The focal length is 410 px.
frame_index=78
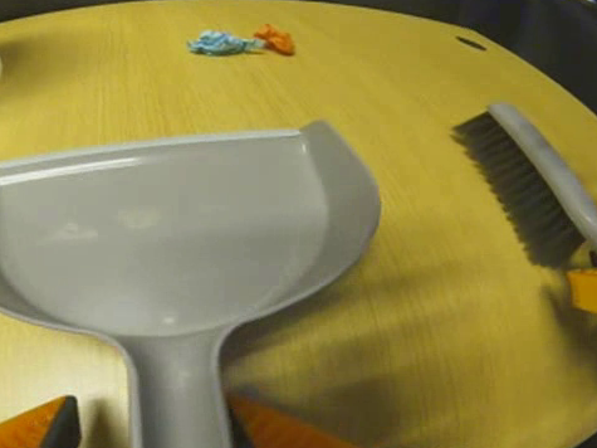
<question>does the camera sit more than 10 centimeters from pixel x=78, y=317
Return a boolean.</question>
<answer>true</answer>
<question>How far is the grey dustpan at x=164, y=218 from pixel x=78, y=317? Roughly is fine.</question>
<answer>7 centimeters</answer>
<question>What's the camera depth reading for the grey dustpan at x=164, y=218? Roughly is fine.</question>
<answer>20 centimeters</answer>
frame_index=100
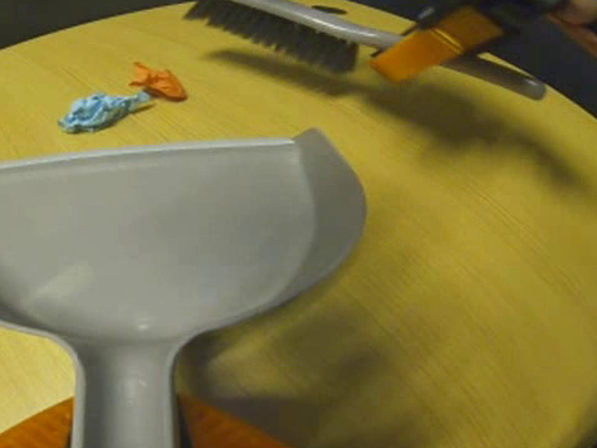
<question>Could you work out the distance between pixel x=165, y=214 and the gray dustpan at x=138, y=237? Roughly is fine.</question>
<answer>2 centimeters</answer>
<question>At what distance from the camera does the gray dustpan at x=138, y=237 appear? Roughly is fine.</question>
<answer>19 centimeters</answer>
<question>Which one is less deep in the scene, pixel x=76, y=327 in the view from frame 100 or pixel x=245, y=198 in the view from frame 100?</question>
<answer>pixel x=76, y=327 in the view from frame 100</answer>
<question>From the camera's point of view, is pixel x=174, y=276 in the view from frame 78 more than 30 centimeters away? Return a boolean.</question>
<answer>false</answer>
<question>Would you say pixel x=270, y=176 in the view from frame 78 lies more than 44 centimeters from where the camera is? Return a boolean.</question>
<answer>false</answer>
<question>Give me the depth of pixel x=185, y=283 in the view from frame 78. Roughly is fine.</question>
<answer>18 centimeters</answer>
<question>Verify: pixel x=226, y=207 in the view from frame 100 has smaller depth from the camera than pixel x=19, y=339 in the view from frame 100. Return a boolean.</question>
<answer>false</answer>
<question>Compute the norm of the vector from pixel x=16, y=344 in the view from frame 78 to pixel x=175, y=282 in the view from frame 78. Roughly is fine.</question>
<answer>9 centimeters</answer>
